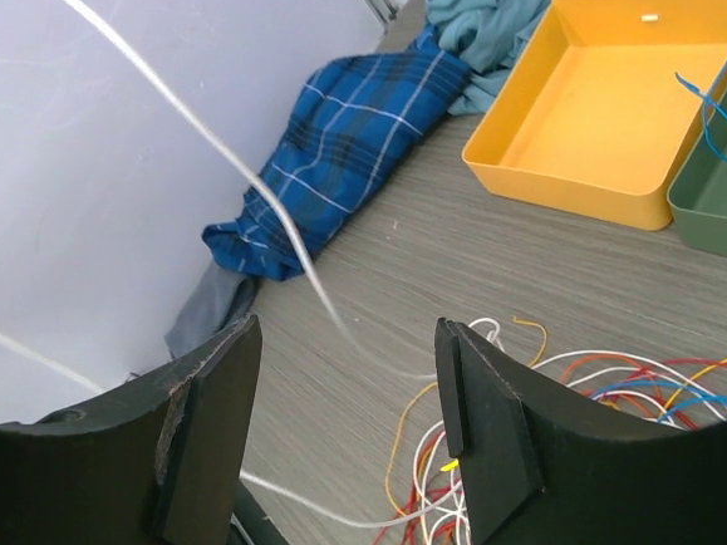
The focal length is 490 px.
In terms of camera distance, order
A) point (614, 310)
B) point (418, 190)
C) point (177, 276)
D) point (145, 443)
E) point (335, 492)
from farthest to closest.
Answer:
point (177, 276) → point (418, 190) → point (335, 492) → point (614, 310) → point (145, 443)

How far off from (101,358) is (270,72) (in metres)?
0.49

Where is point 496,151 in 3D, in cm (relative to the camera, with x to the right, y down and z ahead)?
(13.5, -12.3, 50.2)

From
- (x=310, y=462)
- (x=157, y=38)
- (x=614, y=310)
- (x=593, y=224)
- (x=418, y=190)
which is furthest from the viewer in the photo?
(x=157, y=38)

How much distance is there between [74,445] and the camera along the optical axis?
51mm

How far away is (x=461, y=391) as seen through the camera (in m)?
0.12

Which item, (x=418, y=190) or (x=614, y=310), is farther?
(x=418, y=190)

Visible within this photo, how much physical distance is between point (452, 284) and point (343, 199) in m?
0.17

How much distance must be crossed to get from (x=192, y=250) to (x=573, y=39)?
577 mm

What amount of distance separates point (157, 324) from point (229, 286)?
18.3 centimetres

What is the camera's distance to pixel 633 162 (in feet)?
1.41

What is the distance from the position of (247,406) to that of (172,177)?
643 millimetres

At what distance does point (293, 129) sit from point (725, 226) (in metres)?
0.51

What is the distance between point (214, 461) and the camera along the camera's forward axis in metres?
0.10

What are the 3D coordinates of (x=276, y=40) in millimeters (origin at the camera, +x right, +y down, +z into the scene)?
(-130, -346, 731)

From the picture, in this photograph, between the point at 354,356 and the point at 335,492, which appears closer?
the point at 335,492

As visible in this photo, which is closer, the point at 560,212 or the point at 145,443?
the point at 145,443

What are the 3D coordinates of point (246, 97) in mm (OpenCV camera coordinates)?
(-174, -261, 728)

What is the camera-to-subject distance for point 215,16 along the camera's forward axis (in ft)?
2.18

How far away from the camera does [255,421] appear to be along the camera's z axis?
0.56 meters

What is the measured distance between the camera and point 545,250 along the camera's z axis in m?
0.44

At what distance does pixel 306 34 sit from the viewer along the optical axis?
2.487 feet

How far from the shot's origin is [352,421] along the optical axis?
481mm
